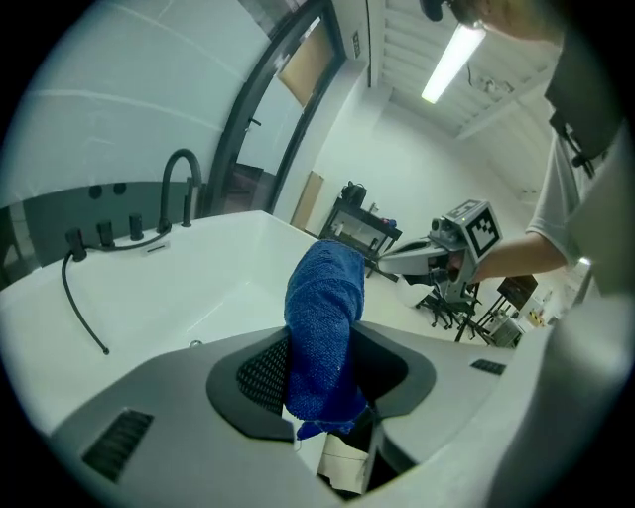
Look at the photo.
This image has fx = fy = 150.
- Point (181, 314) is further than point (284, 383) by how much, in centimeters?
- 36.4 cm
- Point (219, 181) is further than point (309, 325) by how much, in centimeters?
- 64.1 cm
- What is the distance between point (321, 269) and point (219, 181), measured point to point, in centimeters?
- 95.2 cm
- Let me know the depth of point (321, 269). (Unit: centimeters)
- 11.0 cm
- What depth does the camera see point (282, 333) at, in centimeters?
- 9.0 cm
- camera to point (342, 394) distance pls
(Unit: centimeters)
- 7.6 cm
- Estimate the distance that separates point (342, 394) and point (282, 333). (Unit: centimeters)
- 5.7 cm
